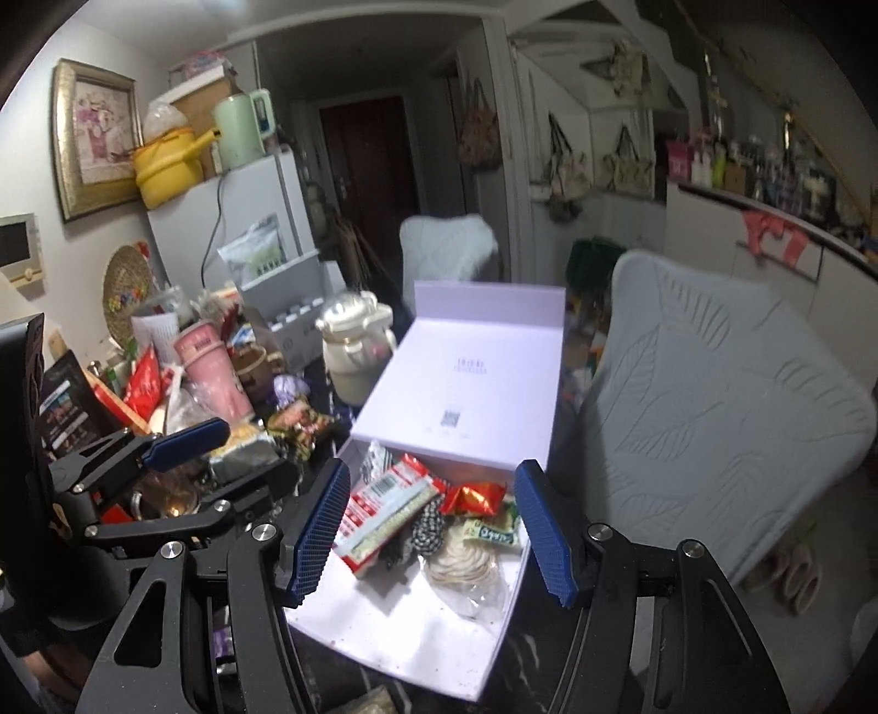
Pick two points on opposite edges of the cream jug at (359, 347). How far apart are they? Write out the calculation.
Physical size ≈ 10.8 cm
Edges: (322, 356), (395, 340)
Apparent size = √((395 - 322)² + (356 - 340)²) = 75 px
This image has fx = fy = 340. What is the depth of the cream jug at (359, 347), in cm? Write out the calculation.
Depth = focal length · physical size / apparent size = 340 · 10.8 / 75 = 49.0 cm
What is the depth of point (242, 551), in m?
0.066
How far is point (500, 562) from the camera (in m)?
0.290
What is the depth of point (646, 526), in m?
0.382
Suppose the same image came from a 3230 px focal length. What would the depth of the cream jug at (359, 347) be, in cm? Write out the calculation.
Depth = focal length · physical size / apparent size = 3230 · 10.8 / 75 = 465.1 cm
